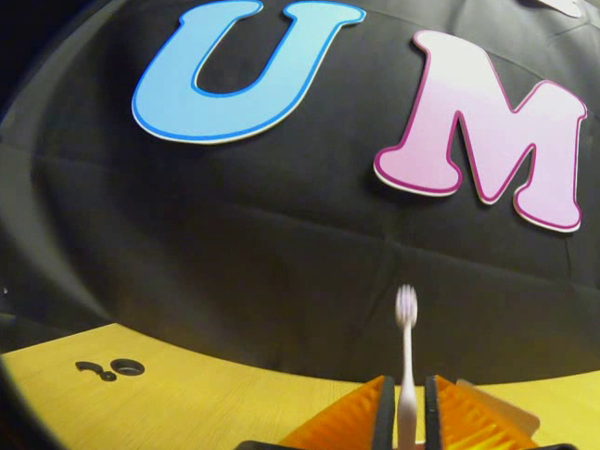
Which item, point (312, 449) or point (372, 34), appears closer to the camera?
point (312, 449)

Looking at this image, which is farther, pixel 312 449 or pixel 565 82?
pixel 565 82

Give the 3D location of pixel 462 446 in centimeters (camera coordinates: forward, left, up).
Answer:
(5.9, -4.2, -8.0)

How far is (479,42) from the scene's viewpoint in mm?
338

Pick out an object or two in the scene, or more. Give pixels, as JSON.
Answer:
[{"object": "upright brush", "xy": [406, 370]}]

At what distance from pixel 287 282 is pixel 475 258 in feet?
0.84

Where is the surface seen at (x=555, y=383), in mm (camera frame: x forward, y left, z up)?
(298, -411, -321)

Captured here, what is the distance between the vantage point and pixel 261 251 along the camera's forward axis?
15.04 inches

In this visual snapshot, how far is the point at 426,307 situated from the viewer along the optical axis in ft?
1.18

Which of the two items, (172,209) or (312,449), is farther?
(172,209)

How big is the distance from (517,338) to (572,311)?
129mm

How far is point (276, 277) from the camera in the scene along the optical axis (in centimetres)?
38.3

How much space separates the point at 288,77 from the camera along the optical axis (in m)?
0.35

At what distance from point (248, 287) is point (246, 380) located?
5.87 inches

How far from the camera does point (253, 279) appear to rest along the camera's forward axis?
1.271 ft

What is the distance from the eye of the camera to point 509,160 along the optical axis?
335mm

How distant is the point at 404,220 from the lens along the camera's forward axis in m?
0.35

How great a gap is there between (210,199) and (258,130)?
0.11 meters
